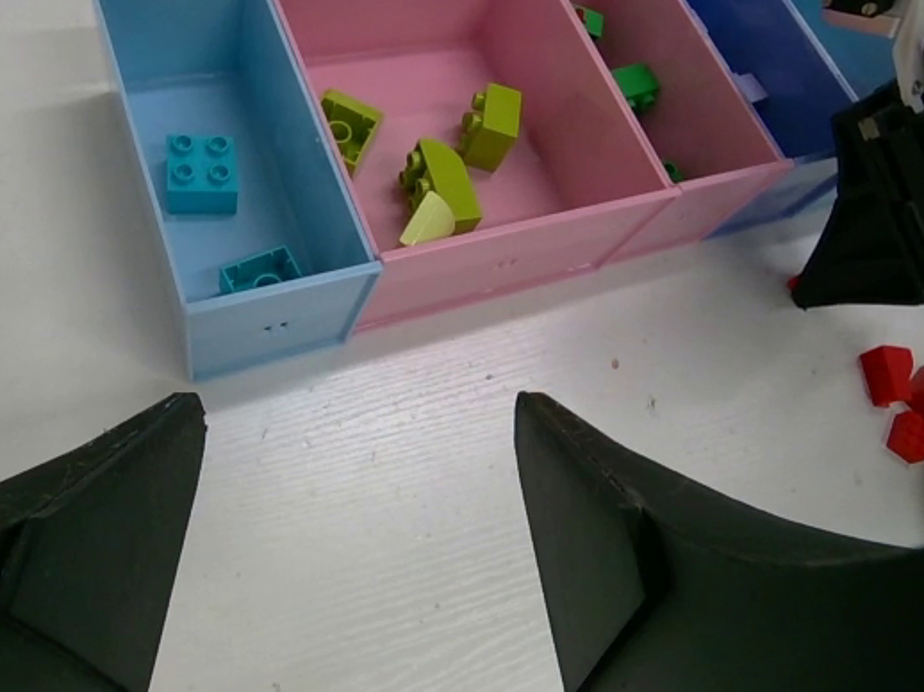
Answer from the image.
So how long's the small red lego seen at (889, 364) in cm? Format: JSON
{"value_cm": 3.3}

